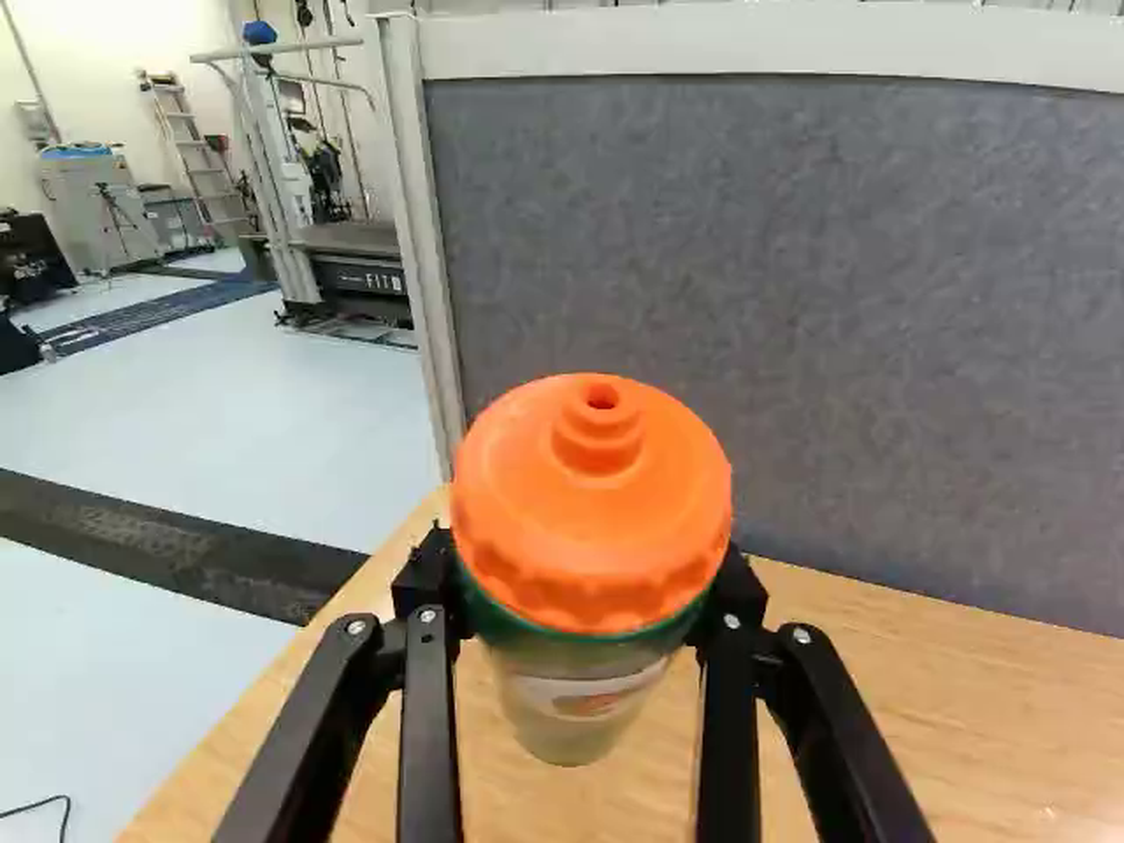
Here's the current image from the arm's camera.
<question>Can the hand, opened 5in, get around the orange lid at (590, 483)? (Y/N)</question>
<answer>Y</answer>
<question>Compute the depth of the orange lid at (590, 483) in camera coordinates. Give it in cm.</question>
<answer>9.0cm</answer>
